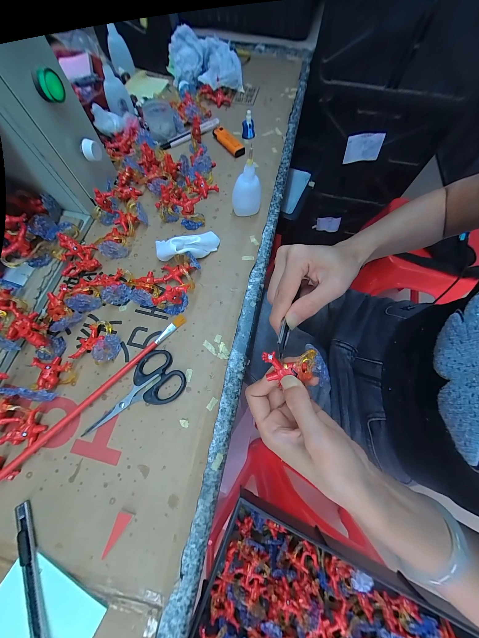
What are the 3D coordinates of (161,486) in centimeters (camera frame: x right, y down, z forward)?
(-8.4, 18.1, 24.0)

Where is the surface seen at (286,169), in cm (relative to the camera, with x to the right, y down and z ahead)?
(9.1, -28.9, 42.9)

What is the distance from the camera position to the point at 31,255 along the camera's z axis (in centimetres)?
31.5

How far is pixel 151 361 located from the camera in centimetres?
28.8

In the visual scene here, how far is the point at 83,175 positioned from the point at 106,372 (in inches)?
11.72

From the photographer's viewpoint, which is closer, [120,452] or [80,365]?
[120,452]

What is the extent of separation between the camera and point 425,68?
524 mm

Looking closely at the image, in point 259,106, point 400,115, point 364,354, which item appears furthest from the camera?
point 400,115

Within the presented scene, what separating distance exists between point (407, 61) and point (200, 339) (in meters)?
0.799

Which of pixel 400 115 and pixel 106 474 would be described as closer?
pixel 106 474

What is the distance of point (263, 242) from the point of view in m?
0.360

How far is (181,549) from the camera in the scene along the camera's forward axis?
0.224 metres

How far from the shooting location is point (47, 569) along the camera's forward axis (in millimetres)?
213

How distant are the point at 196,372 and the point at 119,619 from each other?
0.747 ft

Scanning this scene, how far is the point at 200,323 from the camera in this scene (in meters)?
0.306

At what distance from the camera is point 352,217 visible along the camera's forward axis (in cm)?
96.7

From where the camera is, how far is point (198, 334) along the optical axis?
301mm

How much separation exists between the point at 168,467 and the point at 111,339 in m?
0.167

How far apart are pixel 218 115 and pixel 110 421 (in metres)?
0.670

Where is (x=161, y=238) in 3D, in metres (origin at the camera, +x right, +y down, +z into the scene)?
(-0.128, -0.131, 0.361)

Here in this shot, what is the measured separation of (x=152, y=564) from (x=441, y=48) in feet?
3.377

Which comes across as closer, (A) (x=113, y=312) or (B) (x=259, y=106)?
(A) (x=113, y=312)

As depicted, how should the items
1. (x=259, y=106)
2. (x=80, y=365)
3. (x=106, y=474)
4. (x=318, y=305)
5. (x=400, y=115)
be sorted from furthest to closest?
(x=400, y=115) > (x=259, y=106) > (x=80, y=365) > (x=106, y=474) > (x=318, y=305)
